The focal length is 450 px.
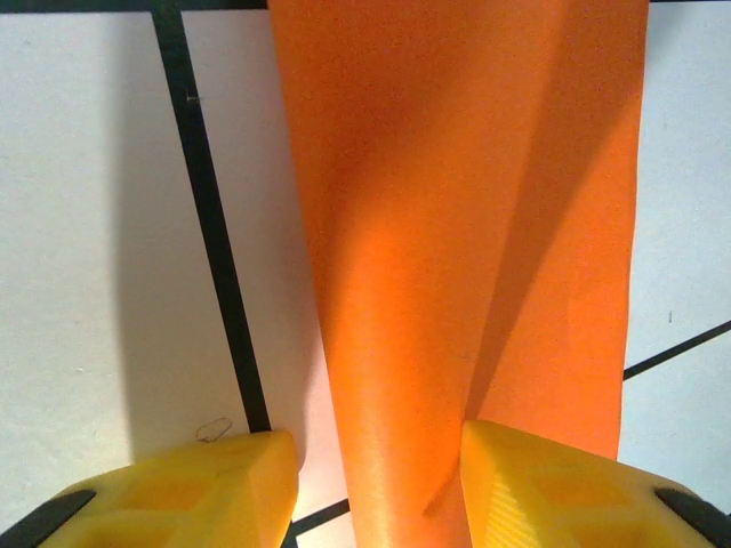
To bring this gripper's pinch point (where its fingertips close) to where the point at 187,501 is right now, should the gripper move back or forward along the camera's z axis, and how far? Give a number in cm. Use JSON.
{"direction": "back", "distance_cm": 2.9}

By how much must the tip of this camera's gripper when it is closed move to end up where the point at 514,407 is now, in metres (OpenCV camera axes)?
(0.036, -0.002, 0.017)

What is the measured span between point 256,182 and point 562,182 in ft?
0.222

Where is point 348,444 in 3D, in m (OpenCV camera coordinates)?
(-0.003, 0.035, 0.093)

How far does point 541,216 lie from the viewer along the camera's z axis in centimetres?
10.0

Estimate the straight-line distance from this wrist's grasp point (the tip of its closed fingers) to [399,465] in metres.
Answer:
0.009

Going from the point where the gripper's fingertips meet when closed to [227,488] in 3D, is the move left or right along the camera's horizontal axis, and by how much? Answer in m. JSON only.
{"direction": "left", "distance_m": 0.021}

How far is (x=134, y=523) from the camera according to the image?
59 millimetres

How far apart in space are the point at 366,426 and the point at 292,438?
15 millimetres

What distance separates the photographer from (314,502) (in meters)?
0.097

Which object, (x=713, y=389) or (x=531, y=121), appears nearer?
(x=531, y=121)

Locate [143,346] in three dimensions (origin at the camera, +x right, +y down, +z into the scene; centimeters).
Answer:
(-3.6, 1.1, 7.3)

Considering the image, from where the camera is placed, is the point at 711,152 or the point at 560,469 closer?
the point at 560,469

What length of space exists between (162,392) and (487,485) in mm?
58

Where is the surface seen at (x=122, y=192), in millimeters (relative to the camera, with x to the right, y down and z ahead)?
(-35, -12, 66)

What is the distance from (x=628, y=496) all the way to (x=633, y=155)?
8.2cm

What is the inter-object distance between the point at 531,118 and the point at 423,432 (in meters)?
0.069

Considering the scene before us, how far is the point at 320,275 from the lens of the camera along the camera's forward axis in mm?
81

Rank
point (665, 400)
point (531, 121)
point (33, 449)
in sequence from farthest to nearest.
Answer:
point (665, 400)
point (531, 121)
point (33, 449)

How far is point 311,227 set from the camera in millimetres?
78

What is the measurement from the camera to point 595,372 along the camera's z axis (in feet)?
0.407

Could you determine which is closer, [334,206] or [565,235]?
[334,206]

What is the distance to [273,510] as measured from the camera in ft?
0.277

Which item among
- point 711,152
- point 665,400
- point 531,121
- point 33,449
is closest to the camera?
point 33,449

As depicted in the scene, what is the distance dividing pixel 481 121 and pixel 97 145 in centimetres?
6.5

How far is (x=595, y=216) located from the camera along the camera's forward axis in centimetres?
10.9

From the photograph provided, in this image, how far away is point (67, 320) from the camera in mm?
67
